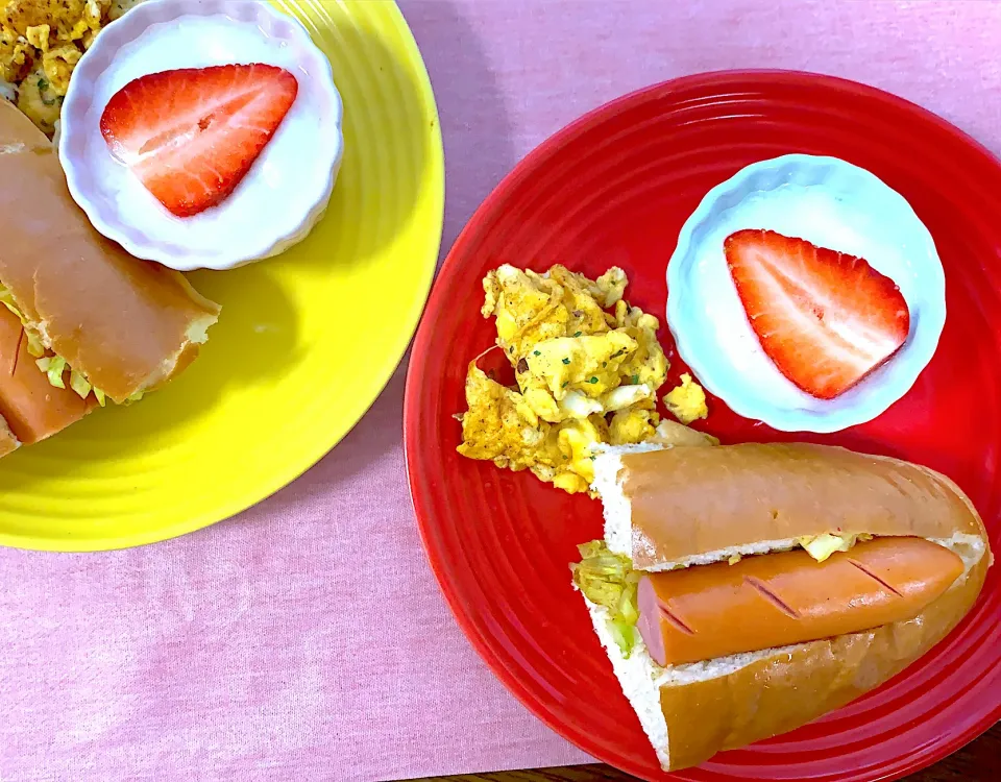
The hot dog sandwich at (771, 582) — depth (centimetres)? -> It's 30.5 cm away.
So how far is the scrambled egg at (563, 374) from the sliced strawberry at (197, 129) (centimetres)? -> That's roughly 13.0 cm.
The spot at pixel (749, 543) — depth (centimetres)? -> Looks like 30.6 cm.
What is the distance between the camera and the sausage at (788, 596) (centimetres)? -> Depth: 30.3 cm.
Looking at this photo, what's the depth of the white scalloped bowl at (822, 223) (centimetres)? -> The camera is 32.8 cm from the white scalloped bowl at (822, 223).
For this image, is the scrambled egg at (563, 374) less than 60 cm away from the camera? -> yes
